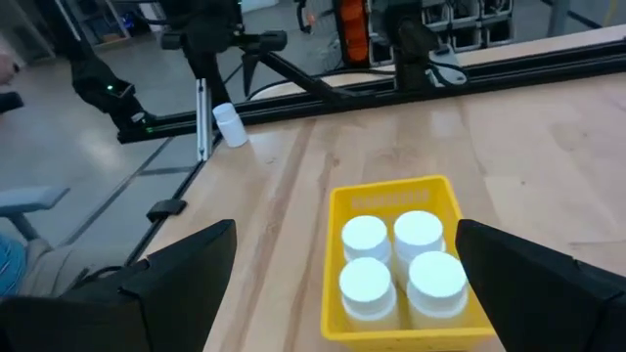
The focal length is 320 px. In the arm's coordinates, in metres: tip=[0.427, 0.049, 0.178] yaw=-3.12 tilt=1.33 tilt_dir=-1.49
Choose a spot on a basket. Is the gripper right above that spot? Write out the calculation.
Basket: at (391, 197)
Where the gripper would land: below the image
Gap right in the image: about 0.035 m
Gap up in the image: about 0.166 m
Image right, in the arm's axes = (cos(yaw), sin(yaw)) = (cos(-3.12), sin(-3.12)) = (-1.000, -0.022)
Image up, in the arm's axes = (-sin(yaw), cos(yaw)) = (0.022, -1.000)
Move = gap right * image right + gap up * image up = 0.035 * (-1.000, -0.022) + 0.166 * (0.022, -1.000) = (-0.031, -0.167) m
Target = tip + move = (0.427, 0.049) + (-0.031, -0.167) = (0.396, -0.118) m
Distance to move = sqrt((-0.031)^2 + (-0.167)^2) = 0.170 m
Lined up (within 0.02 m)? 0.170 >= 0.02, so no
